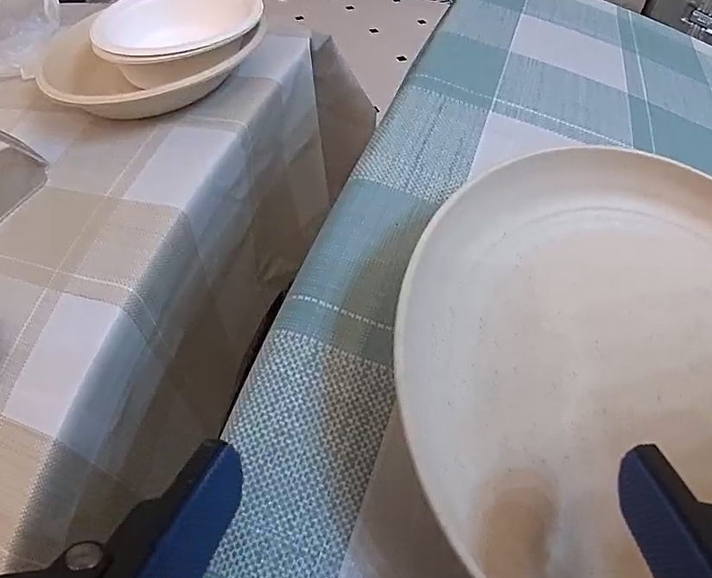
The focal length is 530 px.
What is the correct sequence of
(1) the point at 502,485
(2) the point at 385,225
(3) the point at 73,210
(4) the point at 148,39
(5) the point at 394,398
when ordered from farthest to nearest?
(4) the point at 148,39 → (3) the point at 73,210 → (2) the point at 385,225 → (5) the point at 394,398 → (1) the point at 502,485

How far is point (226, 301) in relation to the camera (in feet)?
1.540

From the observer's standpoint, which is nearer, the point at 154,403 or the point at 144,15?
the point at 154,403

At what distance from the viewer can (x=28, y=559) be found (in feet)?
0.740

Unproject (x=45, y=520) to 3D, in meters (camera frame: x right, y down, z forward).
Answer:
(-0.181, 0.127, 0.243)

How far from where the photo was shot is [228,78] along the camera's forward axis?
1.516ft

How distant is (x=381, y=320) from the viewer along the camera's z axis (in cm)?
19.4

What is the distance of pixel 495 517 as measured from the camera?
0.139 metres

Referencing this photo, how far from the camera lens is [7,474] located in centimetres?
23.9

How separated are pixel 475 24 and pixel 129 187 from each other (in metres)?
0.287

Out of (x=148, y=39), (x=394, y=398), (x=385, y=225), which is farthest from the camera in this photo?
(x=148, y=39)

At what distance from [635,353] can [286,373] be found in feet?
0.425

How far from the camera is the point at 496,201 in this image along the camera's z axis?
198 millimetres

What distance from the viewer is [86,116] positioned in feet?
1.388

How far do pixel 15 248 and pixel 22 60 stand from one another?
285 mm

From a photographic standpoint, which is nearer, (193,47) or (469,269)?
(469,269)

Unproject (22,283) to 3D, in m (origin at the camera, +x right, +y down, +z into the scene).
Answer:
(-0.230, -0.005, 0.314)

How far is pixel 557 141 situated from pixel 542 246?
0.344 ft

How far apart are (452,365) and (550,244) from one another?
76 mm

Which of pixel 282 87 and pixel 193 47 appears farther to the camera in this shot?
pixel 282 87

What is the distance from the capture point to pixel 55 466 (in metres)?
0.255

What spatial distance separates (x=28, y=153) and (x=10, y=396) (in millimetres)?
209

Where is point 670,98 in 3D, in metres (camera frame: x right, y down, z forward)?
(0.232, -0.148, 0.331)
